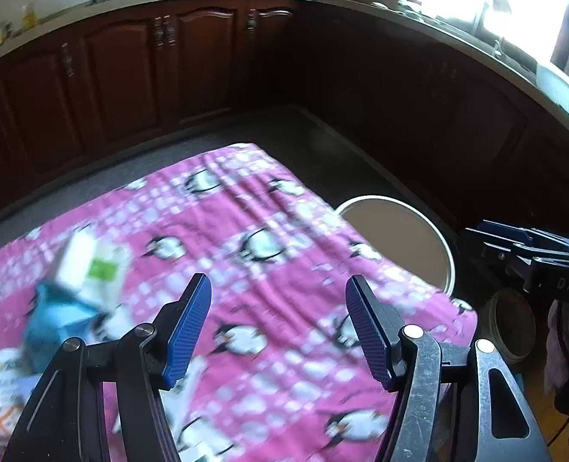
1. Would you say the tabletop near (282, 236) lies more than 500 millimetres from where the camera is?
nope
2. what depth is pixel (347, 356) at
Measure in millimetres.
231
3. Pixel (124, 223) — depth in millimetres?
303
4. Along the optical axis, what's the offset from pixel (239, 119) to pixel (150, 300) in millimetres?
-1158
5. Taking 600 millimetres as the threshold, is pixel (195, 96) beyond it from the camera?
yep
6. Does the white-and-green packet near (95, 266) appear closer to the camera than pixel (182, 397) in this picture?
nope
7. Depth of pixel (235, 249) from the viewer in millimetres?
305
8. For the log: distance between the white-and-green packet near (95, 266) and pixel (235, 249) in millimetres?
166
